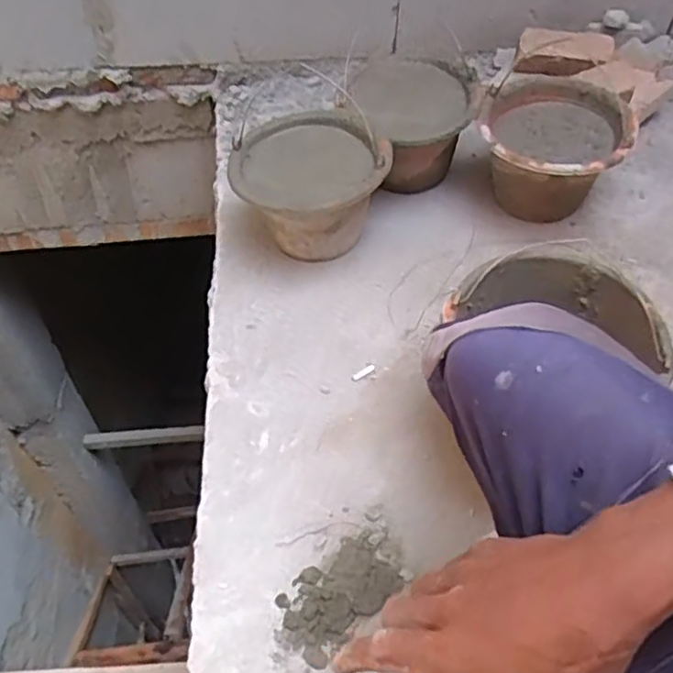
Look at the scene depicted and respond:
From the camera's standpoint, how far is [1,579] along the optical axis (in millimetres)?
2304

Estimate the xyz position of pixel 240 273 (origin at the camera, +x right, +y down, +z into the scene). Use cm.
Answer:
(-16.4, -10.8, 114.2)

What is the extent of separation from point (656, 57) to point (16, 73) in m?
1.36

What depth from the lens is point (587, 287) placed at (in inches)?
32.09

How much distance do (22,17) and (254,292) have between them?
30.07 inches

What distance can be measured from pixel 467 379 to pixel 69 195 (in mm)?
1501

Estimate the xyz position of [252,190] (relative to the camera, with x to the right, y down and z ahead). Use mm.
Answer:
(-130, -226, 1031)

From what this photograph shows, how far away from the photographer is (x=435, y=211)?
3.925 ft

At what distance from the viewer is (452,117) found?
1.14 metres

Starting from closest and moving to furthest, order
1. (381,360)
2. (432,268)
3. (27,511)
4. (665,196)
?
1. (381,360)
2. (432,268)
3. (665,196)
4. (27,511)

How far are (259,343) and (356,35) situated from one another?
0.79 metres

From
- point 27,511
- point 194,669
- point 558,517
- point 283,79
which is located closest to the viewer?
point 558,517

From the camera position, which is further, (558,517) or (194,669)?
(194,669)

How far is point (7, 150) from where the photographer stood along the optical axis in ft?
5.11

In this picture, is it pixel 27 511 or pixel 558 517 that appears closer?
pixel 558 517

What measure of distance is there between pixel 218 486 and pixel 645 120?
3.578ft

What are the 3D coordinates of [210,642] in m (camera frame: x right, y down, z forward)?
(-0.145, 0.351, 0.765)

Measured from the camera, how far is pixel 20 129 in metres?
1.51

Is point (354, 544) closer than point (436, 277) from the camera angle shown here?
Yes

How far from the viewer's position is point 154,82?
1.45 meters

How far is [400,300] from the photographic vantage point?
1.06 metres

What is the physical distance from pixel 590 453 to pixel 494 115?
0.86 meters

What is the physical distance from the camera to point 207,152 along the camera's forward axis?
163.2cm
